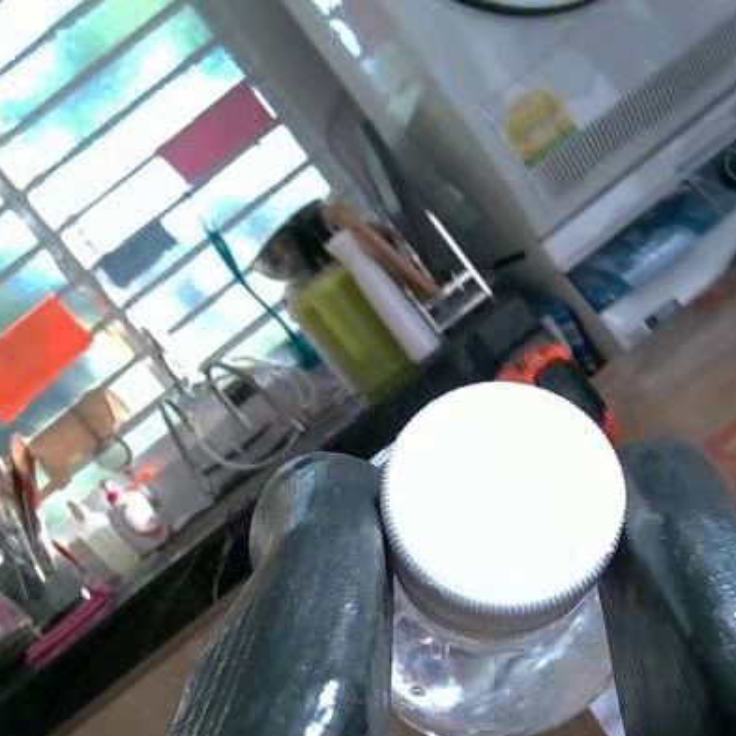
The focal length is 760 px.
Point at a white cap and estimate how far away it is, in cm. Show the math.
Position in the image: (502, 504)
Opposite edges: (475, 387), (535, 626)
Size in the image = sqrt((535 - 475)^2 + (626 - 387)^2) = 246 px
True size: about 3.0 cm
Depth = focal length * true size / size in the image = 760 * 3.0 / 246 = 9.3 cm
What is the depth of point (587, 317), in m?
1.087
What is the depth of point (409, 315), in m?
1.164
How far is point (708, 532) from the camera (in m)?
0.078
